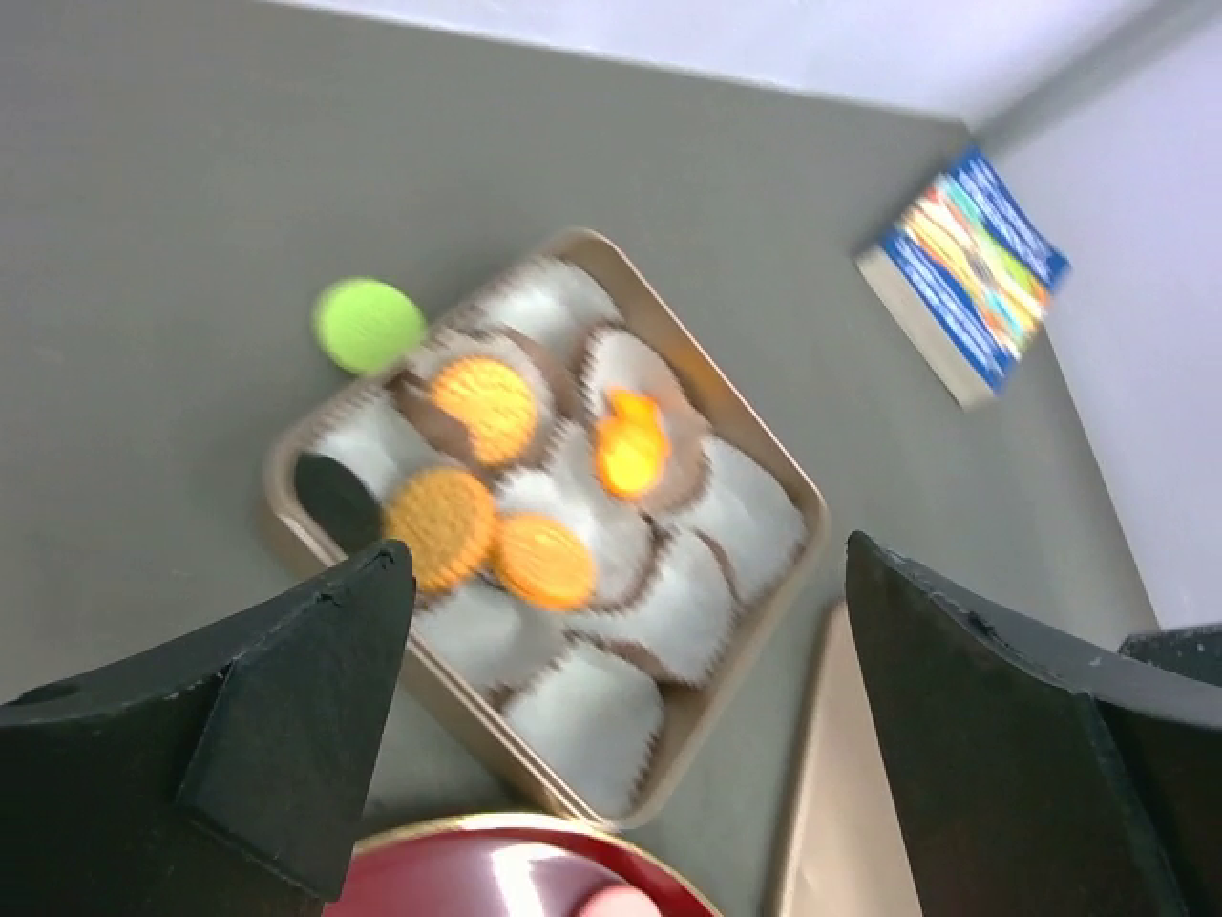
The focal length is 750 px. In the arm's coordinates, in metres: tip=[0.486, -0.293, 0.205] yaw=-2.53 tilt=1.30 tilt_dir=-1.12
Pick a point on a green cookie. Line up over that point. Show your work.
Green cookie: at (367, 325)
Spot straight below the gripper: (434, 639)
Offset right in the image ≈ -0.032 m
Offset up in the image ≈ 0.136 m
Image right, in the arm's axes = (cos(yaw), sin(yaw)) = (cos(-2.53), sin(-2.53)) = (-0.819, -0.574)
Image up, in the arm's axes = (-sin(yaw), cos(yaw)) = (0.574, -0.819)
Move = offset right · image right + offset up · image up = -0.032 · (-0.819, -0.574) + 0.136 · (0.574, -0.819) = (0.104, -0.093) m
New position = tip + move = (0.486, -0.293) + (0.104, -0.093) = (0.590, -0.386) m
Distance to move = √(0.104² + (-0.093)²) = 0.140 m
Lined up before moving (within 0.02 m)? 0.140 ≥ 0.02, so no
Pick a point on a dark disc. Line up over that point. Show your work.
Dark disc: at (340, 497)
Spot straight below the gripper: (434, 639)
Offset right in the image ≈ -0.033 m
Offset up in the image ≈ 0.052 m
Image right, in the arm's axes = (cos(yaw), sin(yaw)) = (cos(-2.53), sin(-2.53)) = (-0.819, -0.574)
Image up, in the arm's axes = (-sin(yaw), cos(yaw)) = (0.574, -0.819)
Move = offset right · image right + offset up · image up = -0.033 · (-0.819, -0.574) + 0.052 · (0.574, -0.819) = (0.057, -0.024) m
New position = tip + move = (0.486, -0.293) + (0.057, -0.024) = (0.543, -0.317) m
Distance to move = √(0.057² + (-0.024)²) = 0.062 m
Lined up before moving (within 0.02 m)? 0.062 ≥ 0.02, so no
